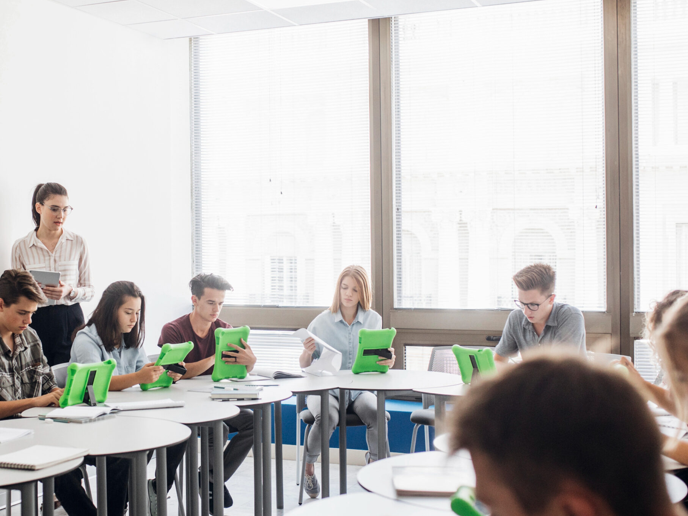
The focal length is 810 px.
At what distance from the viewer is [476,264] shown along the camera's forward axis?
18.2 ft

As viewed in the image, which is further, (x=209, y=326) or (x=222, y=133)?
(x=222, y=133)

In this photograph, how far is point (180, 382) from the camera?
161 inches

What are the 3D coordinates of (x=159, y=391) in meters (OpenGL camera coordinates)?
(-0.87, -0.63, -3.77)

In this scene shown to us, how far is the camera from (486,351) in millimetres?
3791

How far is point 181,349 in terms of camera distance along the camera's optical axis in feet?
12.5

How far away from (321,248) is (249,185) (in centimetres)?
77

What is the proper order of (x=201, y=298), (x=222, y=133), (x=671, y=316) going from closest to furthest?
(x=671, y=316) < (x=201, y=298) < (x=222, y=133)

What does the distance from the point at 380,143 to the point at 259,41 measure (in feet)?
4.15

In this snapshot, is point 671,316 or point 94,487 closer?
point 671,316

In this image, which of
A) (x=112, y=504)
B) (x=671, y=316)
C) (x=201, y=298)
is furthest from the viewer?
(x=201, y=298)

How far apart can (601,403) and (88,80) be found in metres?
4.99

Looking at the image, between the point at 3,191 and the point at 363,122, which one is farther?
the point at 363,122

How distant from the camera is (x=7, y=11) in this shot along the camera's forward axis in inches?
178

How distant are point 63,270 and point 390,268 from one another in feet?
7.40

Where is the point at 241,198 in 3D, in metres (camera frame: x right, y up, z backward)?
(-0.79, 0.46, -6.19)

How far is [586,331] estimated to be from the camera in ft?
17.6

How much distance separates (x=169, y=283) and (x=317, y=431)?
1965 mm

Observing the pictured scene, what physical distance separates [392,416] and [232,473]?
1.31 metres

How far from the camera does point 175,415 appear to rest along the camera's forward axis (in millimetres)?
3202

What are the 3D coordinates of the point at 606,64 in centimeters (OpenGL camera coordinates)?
(168, 125, -525)

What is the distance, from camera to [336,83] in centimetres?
591

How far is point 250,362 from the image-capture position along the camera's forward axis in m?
4.20
